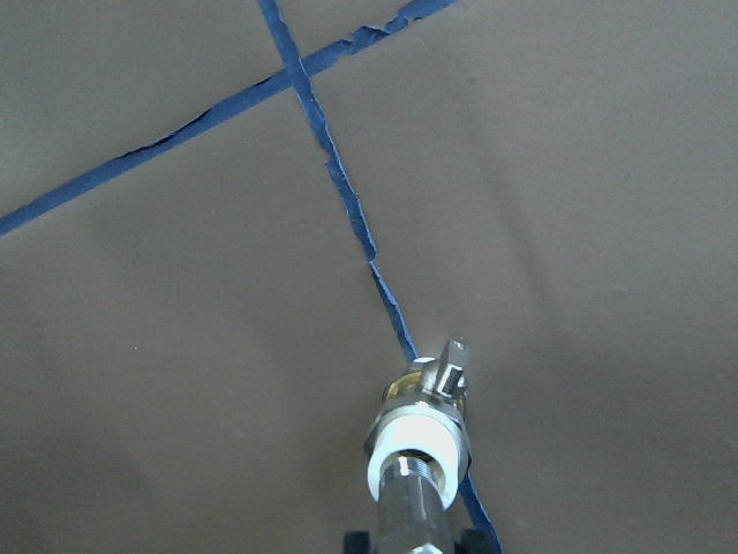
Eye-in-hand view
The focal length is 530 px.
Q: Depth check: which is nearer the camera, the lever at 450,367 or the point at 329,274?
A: lever at 450,367
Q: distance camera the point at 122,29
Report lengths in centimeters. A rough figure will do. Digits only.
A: 29
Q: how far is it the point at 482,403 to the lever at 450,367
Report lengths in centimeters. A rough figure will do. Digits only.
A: 8
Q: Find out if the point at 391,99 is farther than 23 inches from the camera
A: no
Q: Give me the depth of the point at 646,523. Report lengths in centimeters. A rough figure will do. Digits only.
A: 28
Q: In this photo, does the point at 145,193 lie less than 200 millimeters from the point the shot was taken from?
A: no
